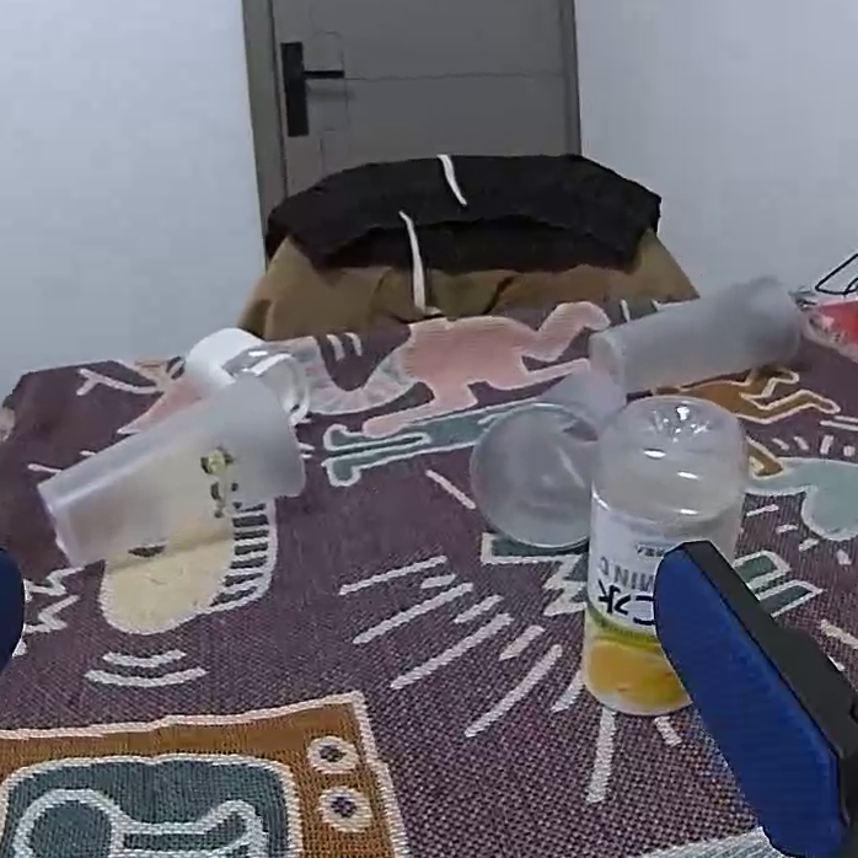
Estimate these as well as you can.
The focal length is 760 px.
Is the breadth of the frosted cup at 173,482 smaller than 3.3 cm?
No.
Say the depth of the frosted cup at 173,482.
About 42.9 cm.
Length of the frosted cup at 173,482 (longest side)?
About 15.5 cm.
